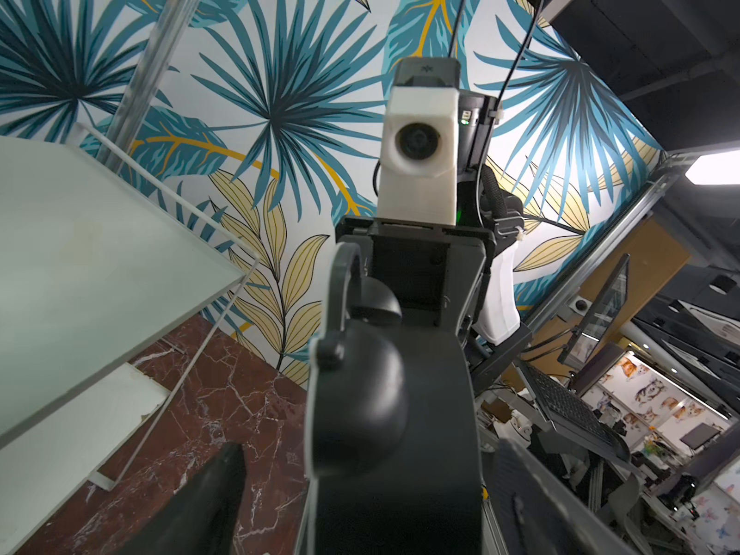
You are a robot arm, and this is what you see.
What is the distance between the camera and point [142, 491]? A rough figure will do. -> 42 cm
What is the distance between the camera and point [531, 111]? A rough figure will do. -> 66 cm
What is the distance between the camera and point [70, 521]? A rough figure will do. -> 36 cm
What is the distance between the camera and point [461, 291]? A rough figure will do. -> 16 cm
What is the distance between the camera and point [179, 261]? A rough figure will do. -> 27 cm
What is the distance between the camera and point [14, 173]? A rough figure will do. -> 22 cm
